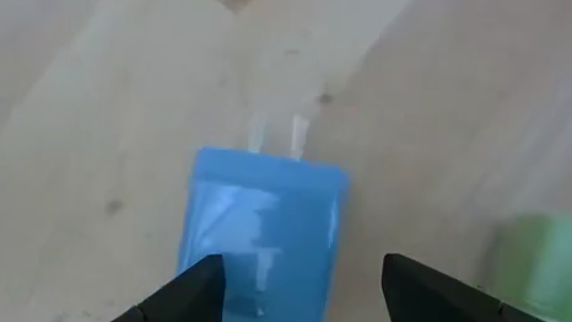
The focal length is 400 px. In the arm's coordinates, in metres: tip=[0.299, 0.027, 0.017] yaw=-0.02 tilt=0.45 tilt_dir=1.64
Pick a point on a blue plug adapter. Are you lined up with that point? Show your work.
Blue plug adapter: pixel (262, 250)
Where the gripper would land: (300, 266)
Gap right in the image ≈ -0.011 m
Gap up in the image ≈ 0.005 m
Image right, in the arm's axes = (cos(yaw), sin(yaw)) = (cos(-0.02), sin(-0.02)) = (1.000, -0.020)
Image up, in the arm's axes = (-sin(yaw), cos(yaw)) = (0.020, 1.000)
Move = gap right * image right + gap up * image up = -0.011 * (1.000, -0.020) + 0.005 * (0.020, 1.000) = (-0.011, 0.005) m
Goal = tip + move = (0.299, 0.027) + (-0.011, 0.005) = (0.288, 0.032) m
Length of the move = sqrt((-0.011)^2 + 0.005^2) = 0.012 m
Lined up (within 0.02 m)? 0.012 < 0.02, so yes
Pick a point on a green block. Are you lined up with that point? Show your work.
Green block: pixel (562, 274)
Where the gripper would land: (300, 266)
Gap right in the image ≈ 0.074 m
Gap up in the image ≈ -0.003 m
Image right, in the arm's axes = (cos(yaw), sin(yaw)) = (cos(-0.02), sin(-0.02)) = (1.000, -0.020)
Image up, in the arm's axes = (-sin(yaw), cos(yaw)) = (0.020, 1.000)
Move = gap right * image right + gap up * image up = 0.074 * (1.000, -0.020) + (-0.003) * (0.020, 1.000) = (0.074, -0.004) m
Goal = tip + move = (0.299, 0.027) + (0.074, -0.004) = (0.373, 0.023) m
Length of the move = sqrt(0.074^2 + (-0.004)^2) = 0.074 m
Lined up (within 0.02 m)? 0.074 >= 0.02, so no
